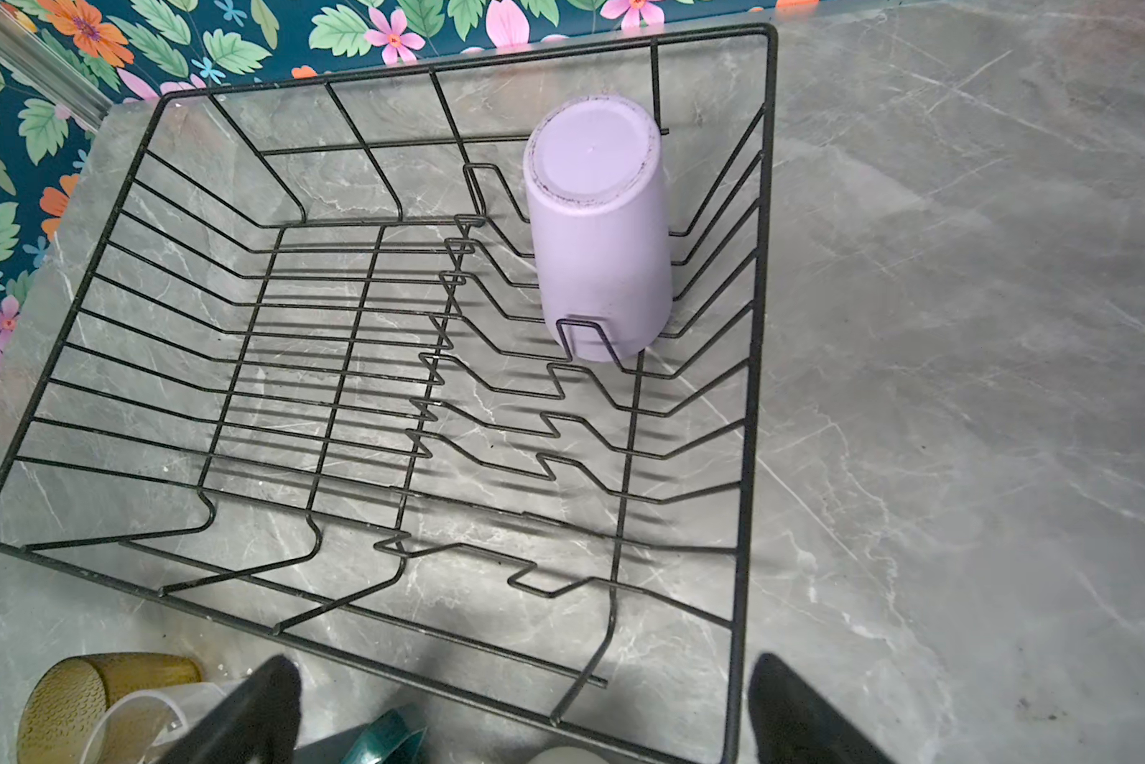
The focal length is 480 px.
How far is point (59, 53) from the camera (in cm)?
60.2
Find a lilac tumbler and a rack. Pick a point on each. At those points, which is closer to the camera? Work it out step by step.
Lilac tumbler: pixel (594, 173), depth ≈ 20.7 cm
Rack: pixel (316, 448), depth ≈ 39.4 cm
Comparison: 20.7 < 39.4
Answer: lilac tumbler
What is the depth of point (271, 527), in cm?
38.7
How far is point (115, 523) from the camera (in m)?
0.43
